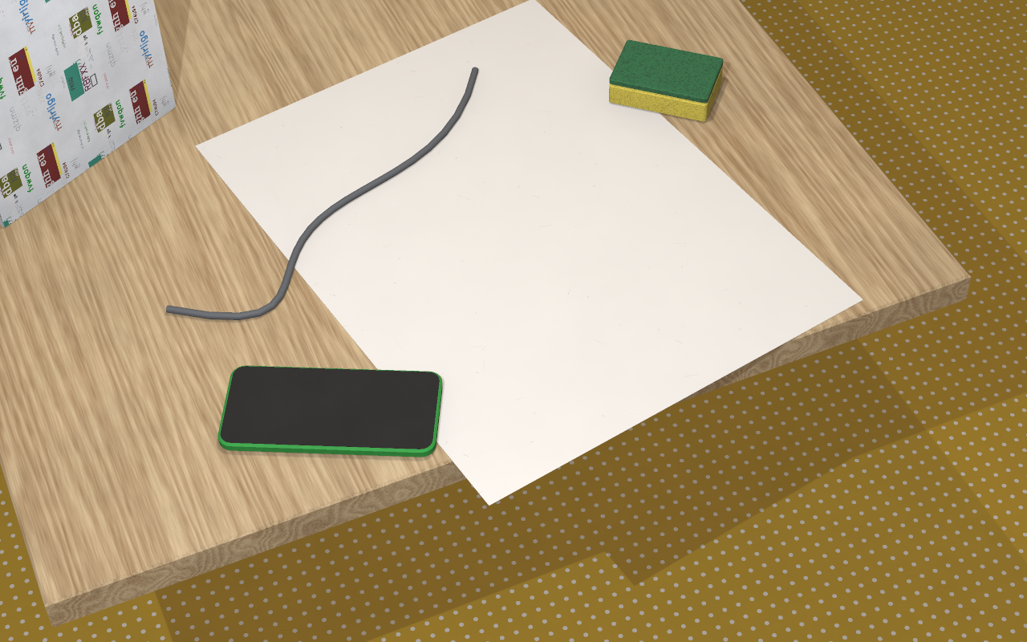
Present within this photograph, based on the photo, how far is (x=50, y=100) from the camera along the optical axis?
145.1 cm

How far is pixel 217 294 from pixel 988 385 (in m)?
1.129

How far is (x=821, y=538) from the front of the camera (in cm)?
206.8

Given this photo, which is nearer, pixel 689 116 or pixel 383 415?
pixel 383 415

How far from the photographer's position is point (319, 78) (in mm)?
1596

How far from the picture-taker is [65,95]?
57.53 inches

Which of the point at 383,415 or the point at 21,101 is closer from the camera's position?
the point at 383,415

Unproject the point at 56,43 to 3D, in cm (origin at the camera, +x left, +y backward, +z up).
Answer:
(35.6, -142.6, 21.6)

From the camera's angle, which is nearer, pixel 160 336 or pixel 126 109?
pixel 160 336

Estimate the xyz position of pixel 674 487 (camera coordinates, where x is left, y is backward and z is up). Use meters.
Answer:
(-0.186, -2.119, -0.193)

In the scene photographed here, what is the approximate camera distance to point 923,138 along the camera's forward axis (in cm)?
250.6

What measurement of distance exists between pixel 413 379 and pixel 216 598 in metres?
0.772

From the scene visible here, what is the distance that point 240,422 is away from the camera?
1.329 m

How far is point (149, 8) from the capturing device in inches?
58.64

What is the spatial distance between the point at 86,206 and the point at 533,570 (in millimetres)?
763

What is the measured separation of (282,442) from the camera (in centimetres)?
131.6

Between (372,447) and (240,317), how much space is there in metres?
0.170

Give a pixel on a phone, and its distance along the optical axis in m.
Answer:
[331, 411], 1.334 m
